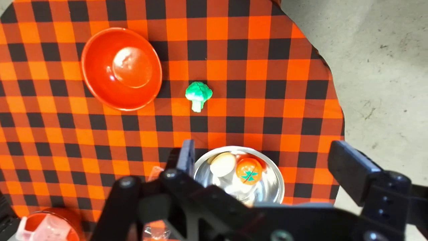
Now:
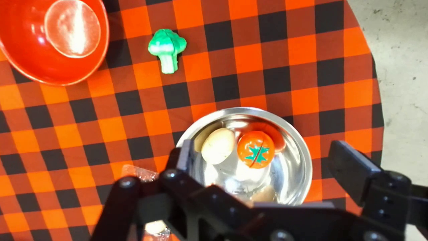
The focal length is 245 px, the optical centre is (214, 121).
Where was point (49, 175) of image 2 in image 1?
[97, 162]
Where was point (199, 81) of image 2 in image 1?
[216, 116]
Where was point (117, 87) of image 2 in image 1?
[157, 112]
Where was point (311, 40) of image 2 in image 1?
[301, 102]
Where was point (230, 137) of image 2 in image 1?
[232, 159]
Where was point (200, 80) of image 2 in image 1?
[218, 116]
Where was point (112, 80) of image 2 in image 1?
[154, 107]
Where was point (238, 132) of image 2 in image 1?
[238, 155]
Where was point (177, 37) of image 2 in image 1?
[206, 90]
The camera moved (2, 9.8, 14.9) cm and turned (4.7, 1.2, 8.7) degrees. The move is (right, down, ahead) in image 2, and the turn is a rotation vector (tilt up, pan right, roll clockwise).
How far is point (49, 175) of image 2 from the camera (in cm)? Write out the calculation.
In image 1: (97, 162)
Lens distortion: small
Without the rotation = (97, 162) rotated by (-4.7, -1.2, -8.7) degrees = (98, 202)
Shift in x = 98 − 49 = 49 px
Pixels from centre = 98 − 214 = -116 px
Depth = (focal length × move right − pixels from centre × move ahead) / shift = (245 × 2 − (-116) × 14.9) / 49 = (490 − (-1728.4)) / 49 = 2218.4 / 49 = 45.3 cm
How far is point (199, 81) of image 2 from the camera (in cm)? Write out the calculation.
In image 1: (216, 116)
Lens distortion: small
Without the rotation = (216, 116) rotated by (-4.7, -1.2, -8.7) degrees = (212, 136)
Shift in y = 136 − 81 = 55 px
Pixels from centre = 136 − 121 = 15 px
Depth = (focal length × move down − pixels from centre × move ahead) / shift = (245 × 9.8 − 15 × 14.9) / 55 = (2401 − 223.5) / 55 = 2177.5 / 55 = 39.6 cm
